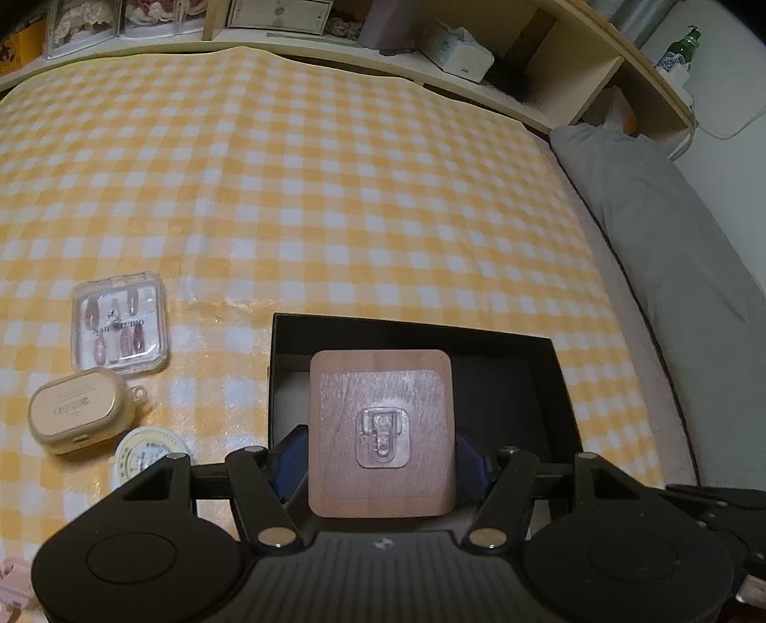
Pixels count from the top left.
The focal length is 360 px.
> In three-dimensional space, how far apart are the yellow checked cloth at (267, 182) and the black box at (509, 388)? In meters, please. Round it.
roughly 0.27 meters
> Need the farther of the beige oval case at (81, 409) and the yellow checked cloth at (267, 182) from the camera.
the yellow checked cloth
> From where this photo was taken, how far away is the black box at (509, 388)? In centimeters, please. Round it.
roughly 24 centimeters
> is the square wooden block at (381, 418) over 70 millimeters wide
no
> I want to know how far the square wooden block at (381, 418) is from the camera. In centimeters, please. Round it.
roughly 13 centimeters
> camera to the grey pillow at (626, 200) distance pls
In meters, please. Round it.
roughly 0.46 meters
